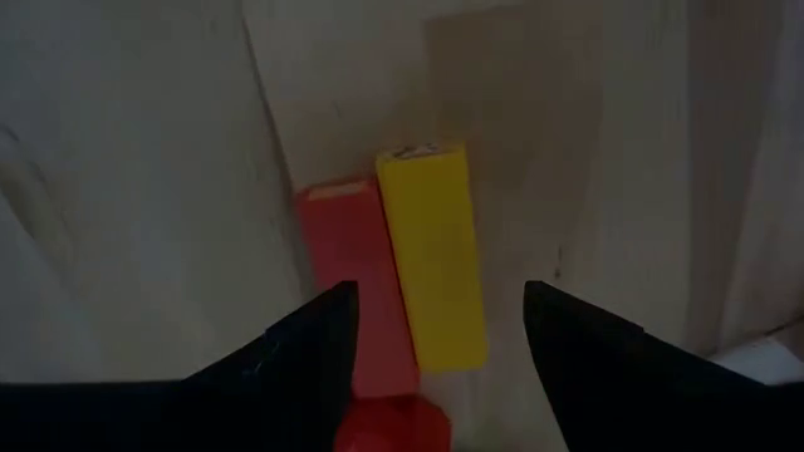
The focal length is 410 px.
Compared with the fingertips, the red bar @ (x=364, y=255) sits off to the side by 2.3 cm to the left.
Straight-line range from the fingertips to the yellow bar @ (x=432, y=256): 1.7 cm.
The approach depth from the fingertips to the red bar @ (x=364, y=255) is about 1.8 cm.
